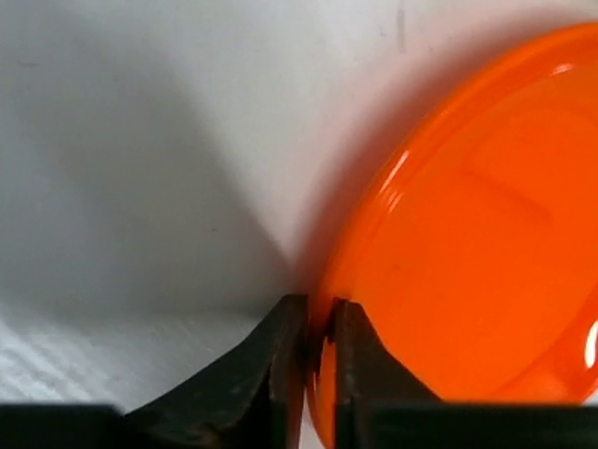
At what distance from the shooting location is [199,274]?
0.13 meters

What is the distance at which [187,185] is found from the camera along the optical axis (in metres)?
0.12

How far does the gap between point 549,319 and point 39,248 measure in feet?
0.55

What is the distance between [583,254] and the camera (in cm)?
19.4

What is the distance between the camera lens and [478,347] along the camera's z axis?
0.626 feet

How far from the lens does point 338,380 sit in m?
0.09

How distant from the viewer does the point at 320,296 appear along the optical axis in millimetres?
143

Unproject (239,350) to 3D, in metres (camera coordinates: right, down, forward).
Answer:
(-0.010, 0.022, 0.105)

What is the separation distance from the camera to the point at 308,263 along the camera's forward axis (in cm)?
14.6

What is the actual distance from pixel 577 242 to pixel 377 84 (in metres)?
0.10

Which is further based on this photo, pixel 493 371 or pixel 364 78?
pixel 493 371

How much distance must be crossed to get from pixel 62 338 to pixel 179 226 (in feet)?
0.11

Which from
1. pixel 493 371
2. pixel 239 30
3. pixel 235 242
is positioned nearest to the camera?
pixel 239 30

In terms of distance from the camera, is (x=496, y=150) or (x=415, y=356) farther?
(x=415, y=356)

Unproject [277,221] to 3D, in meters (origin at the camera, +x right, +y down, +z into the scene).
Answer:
(-0.005, -0.001, 0.136)

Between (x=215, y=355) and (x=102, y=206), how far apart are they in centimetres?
4.9

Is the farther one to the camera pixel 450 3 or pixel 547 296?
pixel 547 296

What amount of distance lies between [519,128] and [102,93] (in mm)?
103

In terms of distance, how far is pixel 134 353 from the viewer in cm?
13.4

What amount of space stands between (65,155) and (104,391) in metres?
0.06

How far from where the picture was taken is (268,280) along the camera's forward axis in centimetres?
14.2

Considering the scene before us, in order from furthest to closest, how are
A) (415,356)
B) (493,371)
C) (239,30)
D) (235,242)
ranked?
(493,371), (415,356), (235,242), (239,30)

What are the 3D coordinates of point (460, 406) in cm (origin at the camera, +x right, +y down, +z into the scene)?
(1.0, 1.1, 3.4)
